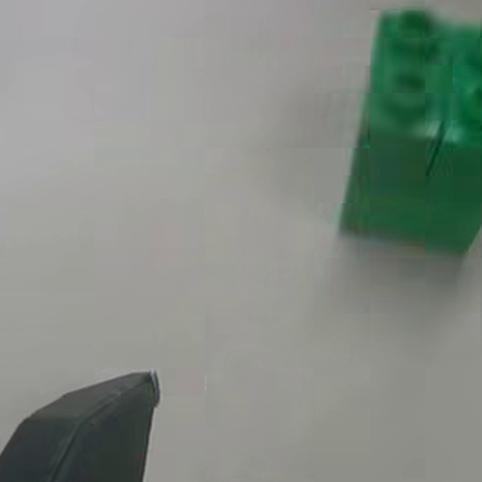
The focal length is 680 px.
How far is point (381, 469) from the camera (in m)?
0.134
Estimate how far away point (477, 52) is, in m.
0.137
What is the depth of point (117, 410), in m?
0.085
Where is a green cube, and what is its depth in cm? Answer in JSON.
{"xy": [432, 129], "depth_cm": 13.2}
